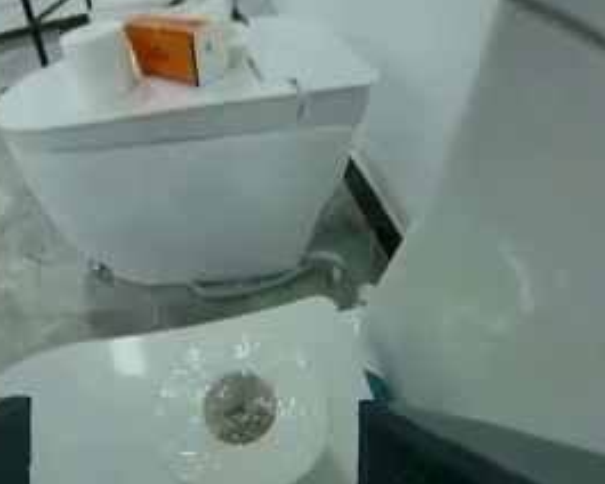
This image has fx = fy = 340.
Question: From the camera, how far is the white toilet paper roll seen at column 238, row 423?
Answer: 165 millimeters.

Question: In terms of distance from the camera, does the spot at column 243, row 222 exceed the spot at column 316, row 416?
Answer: Yep.

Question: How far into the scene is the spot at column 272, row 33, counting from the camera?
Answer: 654 millimeters.

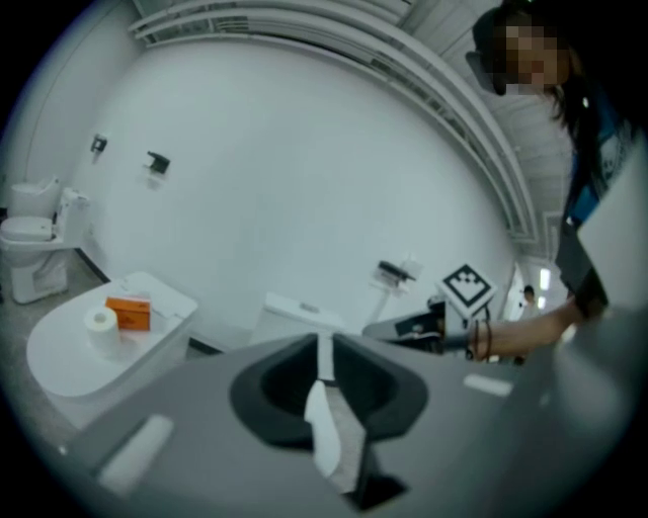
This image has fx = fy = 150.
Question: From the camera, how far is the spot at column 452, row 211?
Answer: 1154 millimeters.

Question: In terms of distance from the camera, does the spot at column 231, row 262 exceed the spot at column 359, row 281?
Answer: Nope.

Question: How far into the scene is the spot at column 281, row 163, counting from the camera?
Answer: 805 millimeters.

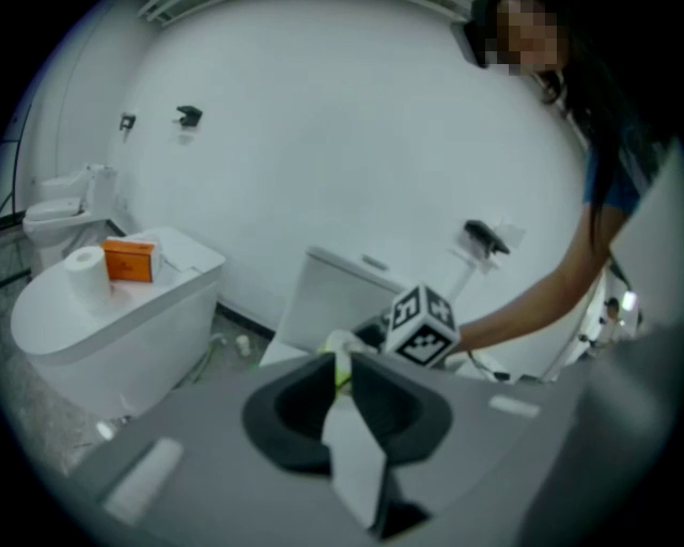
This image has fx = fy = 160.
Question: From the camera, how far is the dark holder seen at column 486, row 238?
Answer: 643 millimeters.

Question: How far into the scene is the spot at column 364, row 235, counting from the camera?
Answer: 705 millimeters.

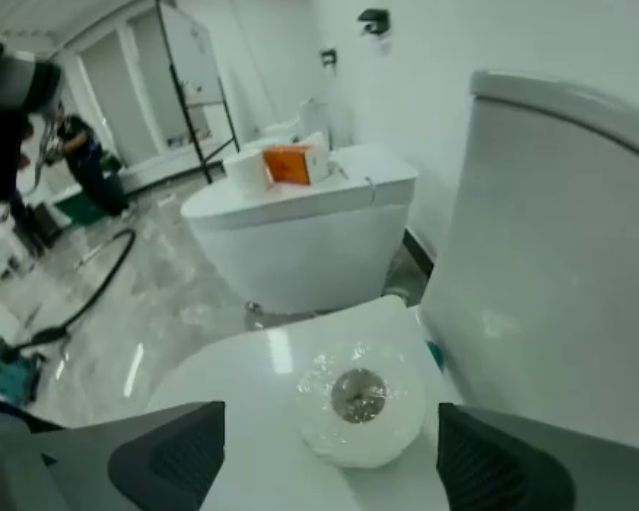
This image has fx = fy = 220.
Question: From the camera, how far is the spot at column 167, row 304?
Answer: 973 millimeters.

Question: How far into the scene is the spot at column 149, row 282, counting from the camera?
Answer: 1141 millimeters.

